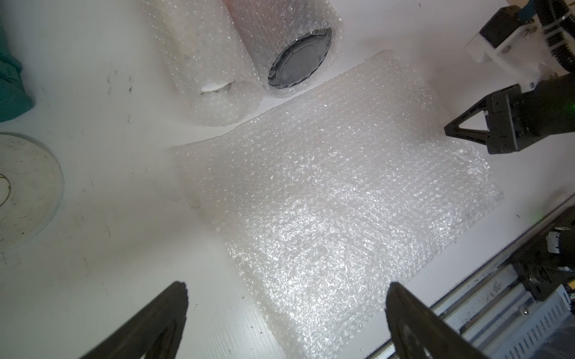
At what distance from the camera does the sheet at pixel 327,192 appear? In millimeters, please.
288 millimeters
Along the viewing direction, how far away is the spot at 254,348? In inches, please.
9.3 inches
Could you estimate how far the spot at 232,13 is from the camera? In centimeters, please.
25.1 centimeters
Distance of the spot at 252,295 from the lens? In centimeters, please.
24.6 centimeters
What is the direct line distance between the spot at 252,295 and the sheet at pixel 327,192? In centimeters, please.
15.8 centimeters
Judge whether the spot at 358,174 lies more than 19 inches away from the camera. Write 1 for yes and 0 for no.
0
